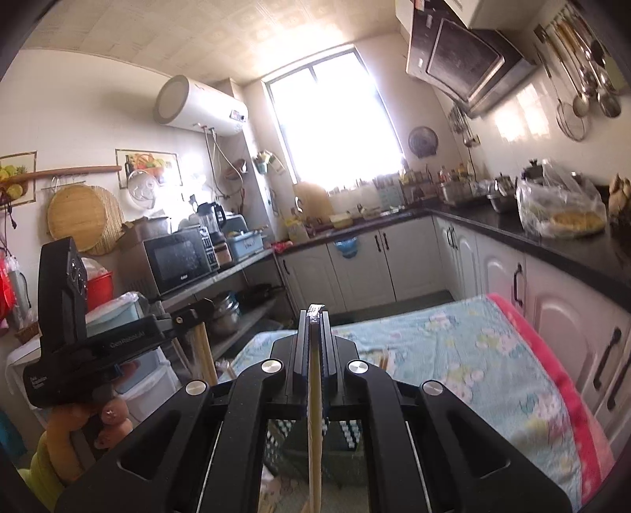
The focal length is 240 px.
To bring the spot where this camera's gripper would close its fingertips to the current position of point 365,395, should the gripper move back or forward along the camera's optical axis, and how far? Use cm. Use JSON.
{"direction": "back", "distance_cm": 6.4}

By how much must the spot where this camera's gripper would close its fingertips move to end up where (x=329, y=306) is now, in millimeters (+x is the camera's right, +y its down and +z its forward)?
(132, 342, 1825)

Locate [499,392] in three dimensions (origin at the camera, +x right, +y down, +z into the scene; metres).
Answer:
(0.301, 0.215, 0.258)

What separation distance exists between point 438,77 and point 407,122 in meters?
0.84

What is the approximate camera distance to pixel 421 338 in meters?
0.51

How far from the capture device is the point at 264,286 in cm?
185.5

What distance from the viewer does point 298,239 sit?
219.7cm

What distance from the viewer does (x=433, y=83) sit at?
118.9 centimetres

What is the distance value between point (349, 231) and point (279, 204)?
3.171 feet

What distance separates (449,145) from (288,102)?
1.74 metres

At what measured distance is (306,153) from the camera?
2335 millimetres

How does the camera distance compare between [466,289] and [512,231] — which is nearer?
[512,231]

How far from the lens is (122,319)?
0.70m

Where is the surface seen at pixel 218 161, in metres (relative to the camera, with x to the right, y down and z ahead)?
(-0.860, -0.888, 1.950)

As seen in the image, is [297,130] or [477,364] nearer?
[477,364]

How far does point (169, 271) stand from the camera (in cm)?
98.2

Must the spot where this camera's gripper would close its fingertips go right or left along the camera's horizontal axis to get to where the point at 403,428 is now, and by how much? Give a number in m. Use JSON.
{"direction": "right", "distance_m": 0.022}

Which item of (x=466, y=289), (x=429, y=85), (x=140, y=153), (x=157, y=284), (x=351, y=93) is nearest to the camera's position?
(x=157, y=284)

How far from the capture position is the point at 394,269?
1731 millimetres

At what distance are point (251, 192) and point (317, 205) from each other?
0.64 metres

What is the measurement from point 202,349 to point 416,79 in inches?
104.89

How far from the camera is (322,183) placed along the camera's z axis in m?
2.35

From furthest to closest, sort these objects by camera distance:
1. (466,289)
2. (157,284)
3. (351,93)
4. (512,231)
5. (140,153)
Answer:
(351,93) > (140,153) > (466,289) > (157,284) > (512,231)

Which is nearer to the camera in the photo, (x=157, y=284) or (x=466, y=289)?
(x=157, y=284)

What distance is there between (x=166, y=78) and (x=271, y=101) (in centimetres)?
124.1

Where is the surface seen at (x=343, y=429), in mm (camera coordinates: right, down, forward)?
(40, 226, 262)

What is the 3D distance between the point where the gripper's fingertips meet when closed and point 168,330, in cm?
10.6
